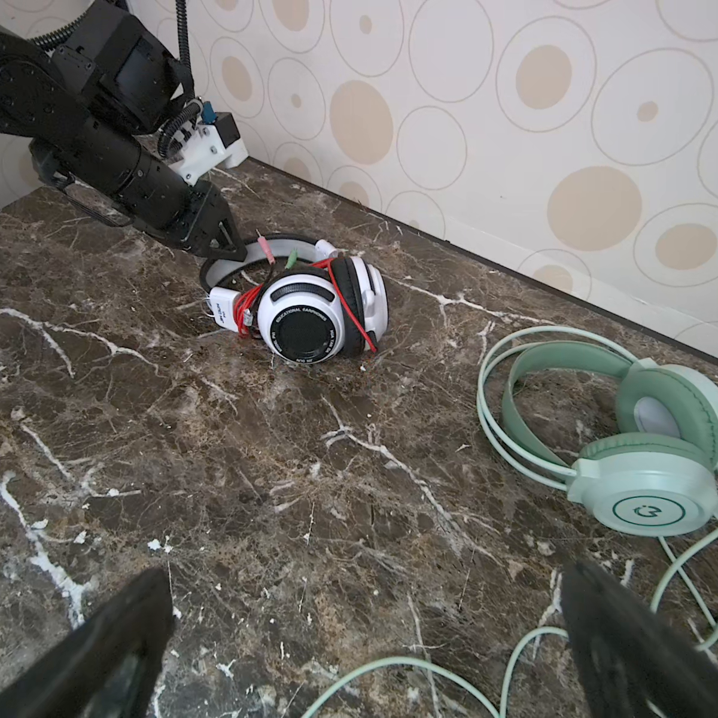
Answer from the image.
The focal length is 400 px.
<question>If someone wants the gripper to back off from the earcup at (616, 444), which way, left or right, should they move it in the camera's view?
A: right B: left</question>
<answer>B</answer>
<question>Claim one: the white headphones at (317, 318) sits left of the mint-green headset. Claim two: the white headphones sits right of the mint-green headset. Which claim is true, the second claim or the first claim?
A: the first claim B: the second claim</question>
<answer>A</answer>
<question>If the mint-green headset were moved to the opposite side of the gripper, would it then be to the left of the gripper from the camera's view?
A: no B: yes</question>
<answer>B</answer>
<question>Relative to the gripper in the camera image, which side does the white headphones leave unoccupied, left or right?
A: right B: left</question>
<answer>A</answer>
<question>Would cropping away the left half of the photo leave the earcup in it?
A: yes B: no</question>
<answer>A</answer>
